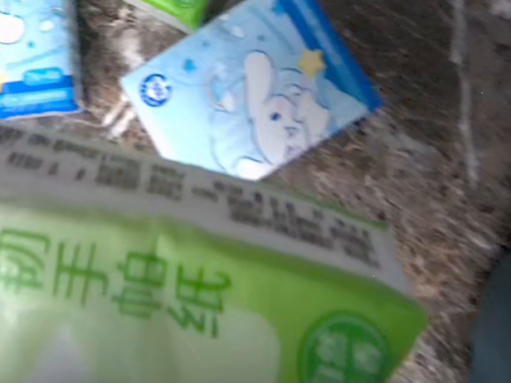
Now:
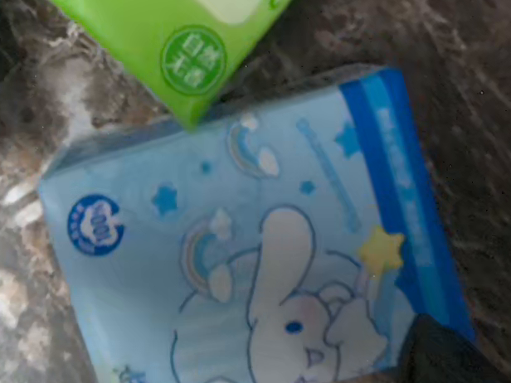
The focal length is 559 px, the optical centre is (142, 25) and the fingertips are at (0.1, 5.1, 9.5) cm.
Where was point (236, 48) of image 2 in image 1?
out of view
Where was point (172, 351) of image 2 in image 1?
[212, 148]
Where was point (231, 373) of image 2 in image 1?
[248, 153]
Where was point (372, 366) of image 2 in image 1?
[326, 130]
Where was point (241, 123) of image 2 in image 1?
[220, 18]
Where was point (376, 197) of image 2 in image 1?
[299, 33]
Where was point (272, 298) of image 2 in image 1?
[258, 103]
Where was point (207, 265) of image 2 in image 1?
[219, 94]
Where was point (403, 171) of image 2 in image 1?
[311, 16]
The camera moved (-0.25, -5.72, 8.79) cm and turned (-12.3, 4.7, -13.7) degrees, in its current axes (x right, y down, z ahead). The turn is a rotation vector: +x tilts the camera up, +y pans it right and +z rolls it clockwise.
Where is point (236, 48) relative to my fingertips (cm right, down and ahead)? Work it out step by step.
In image 1: out of view, so can't triangulate
Depth by eye: about 10.2 cm
Right of the camera = (x - centre x) * depth / focal length = (236 - 142) * 10.2 / 559 = 1.7 cm
Down from the camera = (y - centre y) * depth / focal length = (48 - 25) * 10.2 / 559 = 0.4 cm
From the fingertips = (right, down, depth) - fingertips = (1.7, 0.4, 10.2) - (0.1, 5.1, 9.5) = (1.6, -4.7, 0.7) cm
Between the fingers? no
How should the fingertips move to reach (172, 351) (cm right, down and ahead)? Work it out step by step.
In image 1: (212, 148)
Lens distortion: small
With the camera's turn undone = (212, 148) rotated by (12.3, -4.7, 13.7) degrees = (149, 34)
Parallax in y = 34 - 351 = -317 px
Pixels from centre = 34 - 25 = 9 px
Depth = (focal length * move down - pixels from centre * move ahead) / parallax = (559 * (-5.72) - 9 * 8.79) / (-317) = (-3197.48 - 79.11) / (-317) = -3276.59 / (-317) = 10.3 cm
Right of the camera: about 0.6 cm
Down from the camera: about 5.6 cm
From the fingertips = (right, down, depth) - fingertips = (0.6, 5.6, 10.3) - (0.1, 5.1, 9.5) = (0.5, 0.5, 0.8) cm
Between the fingers? yes
